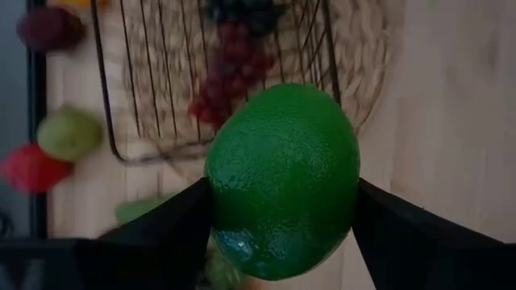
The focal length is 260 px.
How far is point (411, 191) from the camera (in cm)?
31.1
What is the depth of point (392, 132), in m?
0.31
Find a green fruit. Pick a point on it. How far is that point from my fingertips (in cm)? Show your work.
Where the fingertips would meet: pixel (283, 192), depth ≈ 11.0 cm
Green fruit: pixel (282, 168), depth ≈ 8.4 cm
Ahead = object depth - fingertip depth = 8.4 - 11.0 = -2.6 cm
Right of the fingertips ≈ -0.3 cm
Down from the fingertips ≈ -1.2 cm
Total distance = sqrt(ahead^2 + right^2 + down^2) = sqrt((-2.6)^2 + (-0.3)^2 + (-1.2)^2) = 2.9 cm
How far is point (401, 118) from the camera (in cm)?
31.1
